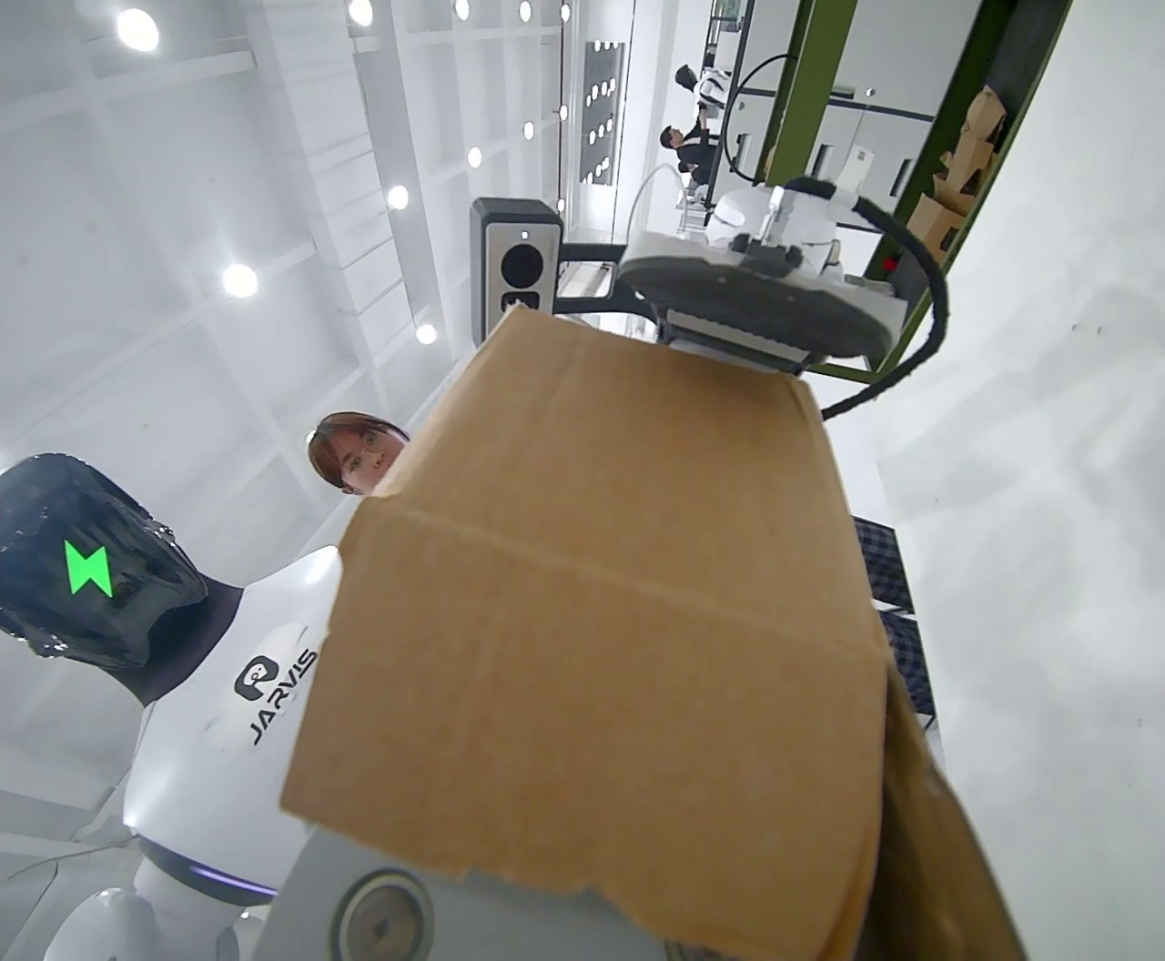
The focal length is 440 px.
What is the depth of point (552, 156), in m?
5.745
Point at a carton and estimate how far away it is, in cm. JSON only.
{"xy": [589, 627], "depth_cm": 5.4}
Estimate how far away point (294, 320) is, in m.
3.818
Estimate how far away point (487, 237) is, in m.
0.168
